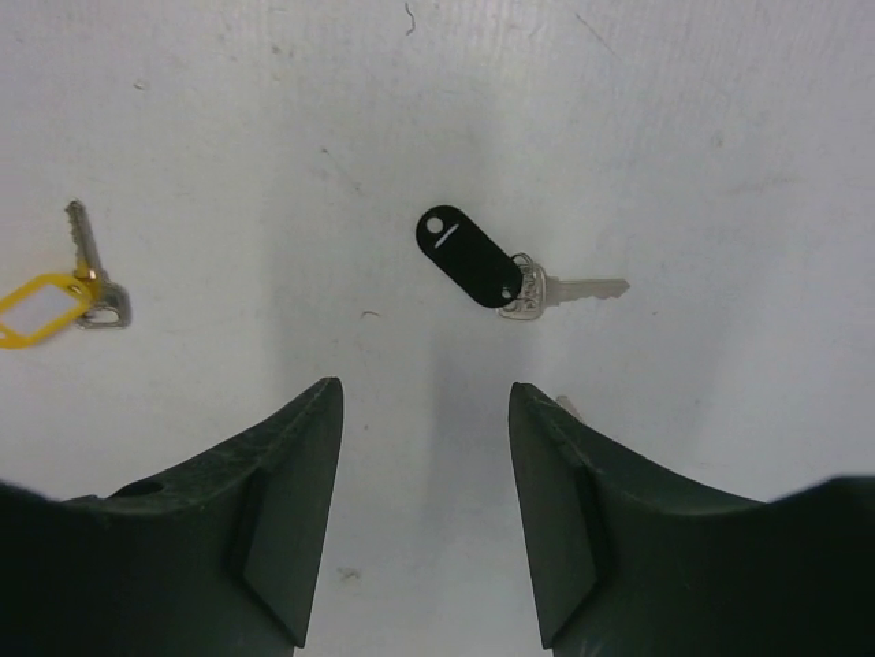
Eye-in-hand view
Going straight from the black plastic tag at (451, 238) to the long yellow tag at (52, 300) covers 6.3 inches.
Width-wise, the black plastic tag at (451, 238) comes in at 0.8 inches.
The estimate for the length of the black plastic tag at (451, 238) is 1.9 inches.
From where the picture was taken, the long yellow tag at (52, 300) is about 8.4 inches away.
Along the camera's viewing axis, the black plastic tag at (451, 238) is 8.2 inches out.
